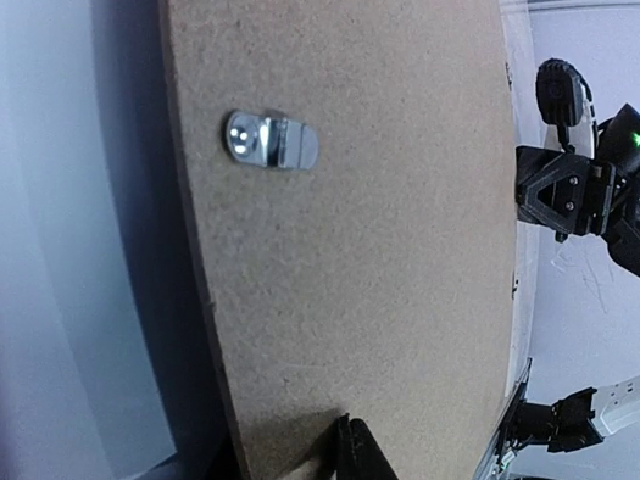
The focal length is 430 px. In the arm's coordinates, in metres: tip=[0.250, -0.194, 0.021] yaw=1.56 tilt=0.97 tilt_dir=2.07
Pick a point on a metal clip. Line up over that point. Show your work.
Metal clip: pixel (267, 141)
Going straight down, the gripper lands at: (296, 437)
Error right in the image ≈ -0.014 m
Error up in the image ≈ 0.067 m
Image right, in the arm's axes = (cos(yaw), sin(yaw)) = (cos(1.56), sin(1.56)) = (0.011, 1.000)
Image up, in the arm's axes = (-sin(yaw), cos(yaw)) = (-1.000, 0.011)
Move = error right · image right + error up · image up = -0.014 · (0.011, 1.000) + 0.067 · (-1.000, 0.011) = (-0.067, -0.013) m
New position = tip + move = (0.250, -0.194) + (-0.067, -0.013) = (0.183, -0.207) m
Distance to move = √((-0.067)² + (-0.013)²) = 0.068 m
Lined up to begin with (within 0.02 m)? 0.068 ≥ 0.02, so no
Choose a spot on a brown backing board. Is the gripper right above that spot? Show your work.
Brown backing board: pixel (356, 273)
Going straight down, the gripper lands at: (296, 437)
Error right in the image ≈ 0.021 m
Error up in the image ≈ 0.038 m
Image right, in the arm's axes = (cos(yaw), sin(yaw)) = (cos(1.56), sin(1.56)) = (0.011, 1.000)
Image up, in the arm's axes = (-sin(yaw), cos(yaw)) = (-1.000, 0.011)
Move = error right · image right + error up · image up = 0.021 · (0.011, 1.000) + 0.038 · (-1.000, 0.011) = (-0.038, 0.021) m
New position = tip + move = (0.250, -0.194) + (-0.038, 0.021) = (0.212, -0.173) m
Distance to move = √((-0.038)² + 0.021²) = 0.043 m
Lined up (within 0.02 m)? 0.043 ≥ 0.02, so no
